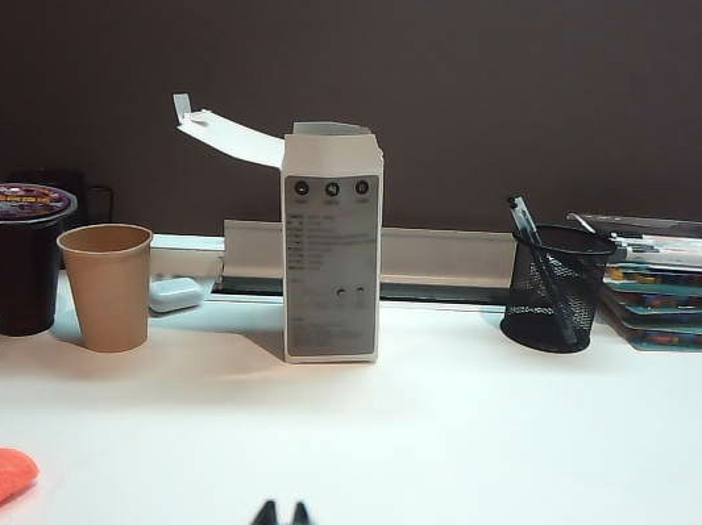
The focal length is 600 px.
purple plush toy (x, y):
Not in frame
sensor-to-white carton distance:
469 mm
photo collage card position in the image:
No photo collage card in this image
